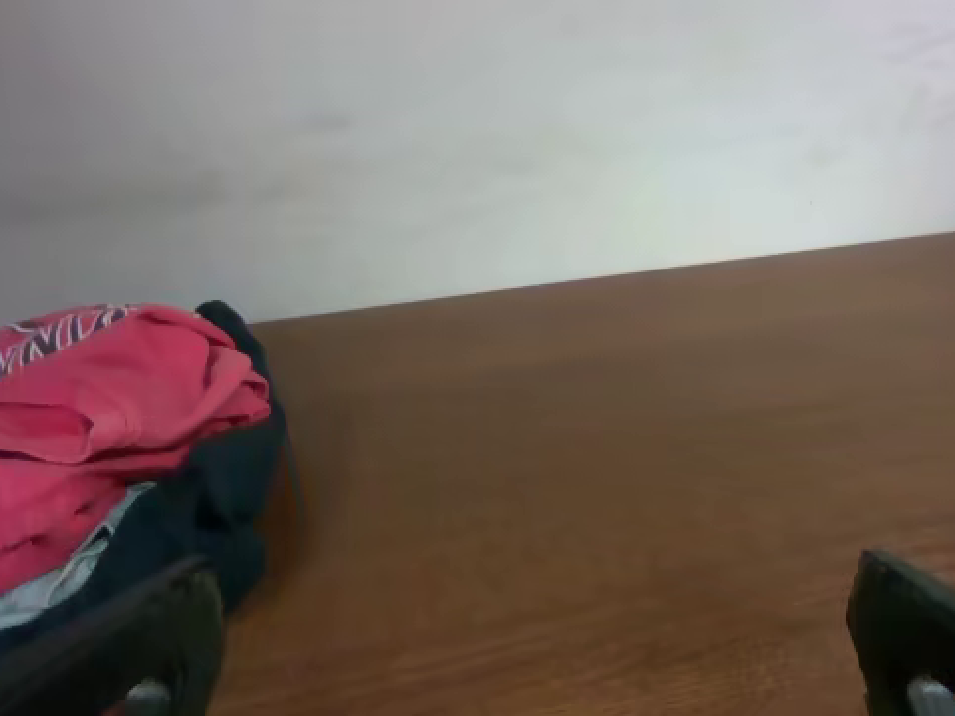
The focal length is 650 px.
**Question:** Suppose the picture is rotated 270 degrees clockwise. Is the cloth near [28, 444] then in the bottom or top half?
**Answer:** Bottom.

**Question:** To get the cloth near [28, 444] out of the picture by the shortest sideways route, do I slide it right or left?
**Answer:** Left.

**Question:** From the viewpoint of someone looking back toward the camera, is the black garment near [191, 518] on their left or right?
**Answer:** Right.

